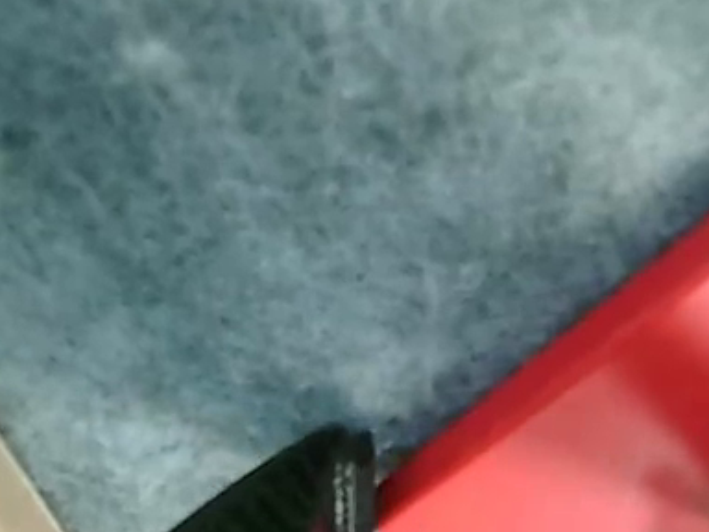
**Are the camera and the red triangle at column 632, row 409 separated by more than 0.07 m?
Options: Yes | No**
Yes

